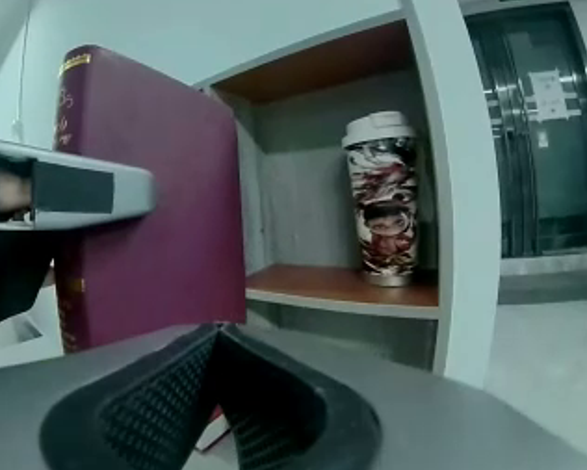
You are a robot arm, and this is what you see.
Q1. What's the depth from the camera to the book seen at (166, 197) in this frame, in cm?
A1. Maybe 16.5 centimetres.

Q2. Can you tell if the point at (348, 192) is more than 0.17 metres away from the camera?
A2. yep

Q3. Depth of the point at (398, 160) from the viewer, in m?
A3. Somewhere near 0.290 metres.

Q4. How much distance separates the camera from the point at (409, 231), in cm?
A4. Looks like 30.7 centimetres.

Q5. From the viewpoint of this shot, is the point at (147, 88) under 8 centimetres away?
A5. nope

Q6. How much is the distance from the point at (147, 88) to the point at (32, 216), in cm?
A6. Roughly 11.3 centimetres in a straight line.

